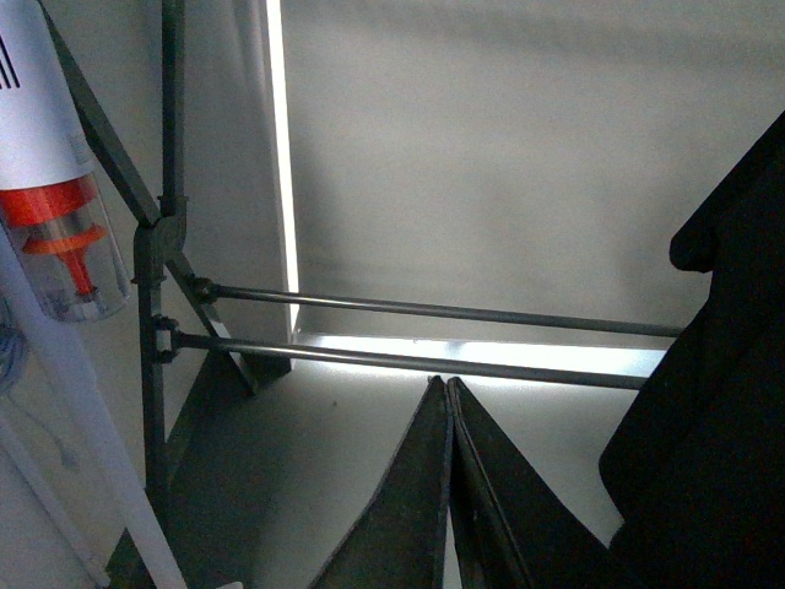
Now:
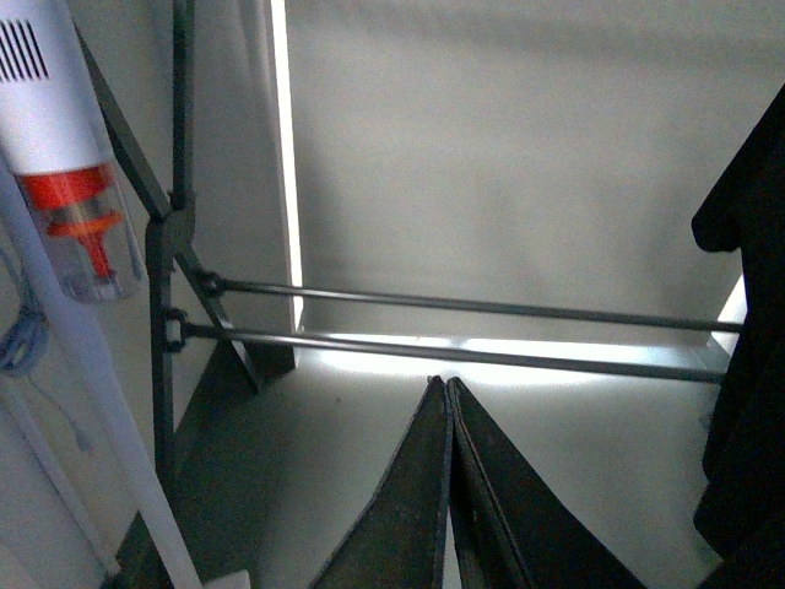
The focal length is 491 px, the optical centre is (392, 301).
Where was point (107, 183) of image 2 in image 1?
[87, 197]
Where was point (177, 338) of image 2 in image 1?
[167, 347]
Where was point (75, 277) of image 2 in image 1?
[55, 296]
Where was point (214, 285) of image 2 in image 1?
[206, 291]
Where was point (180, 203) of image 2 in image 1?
[170, 209]
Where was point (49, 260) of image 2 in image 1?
[27, 278]
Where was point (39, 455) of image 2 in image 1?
[23, 475]
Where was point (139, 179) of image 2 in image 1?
[126, 187]
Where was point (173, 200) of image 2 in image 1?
[163, 206]
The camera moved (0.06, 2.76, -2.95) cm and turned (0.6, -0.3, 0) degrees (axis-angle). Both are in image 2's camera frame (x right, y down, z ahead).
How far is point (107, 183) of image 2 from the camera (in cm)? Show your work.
Match in image 1: (87, 197)
Lens distortion: small
With the camera's turn undone = (87, 197) rotated by (-0.6, 0.3, 0) degrees = (91, 203)
Shift in y = 203 - 183 = 20 px
Pixels from centre = 203 - 301 = -98 px
Depth = (focal length × move down - pixels from centre × move ahead) / shift = (491 × 2.76 - (-98) × (-2.95)) / 20 = (1355.16 - 289.1) / 20 = 1066.06 / 20 = 53.3 cm
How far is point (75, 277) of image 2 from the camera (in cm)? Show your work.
Match in image 1: (55, 296)
Lens distortion: small
With the camera's turn undone = (55, 296) rotated by (-0.6, 0.3, 0) degrees = (59, 301)
Shift in y = 301 - 277 = 24 px
Pixels from centre = 301 - 301 = 0 px
Depth = (focal length × move down - pixels from centre × move ahead) / shift = (491 × 2.76 - 0 × (-2.95)) / 24 = (1355.16 - 0) / 24 = 1355.16 / 24 = 56.5 cm
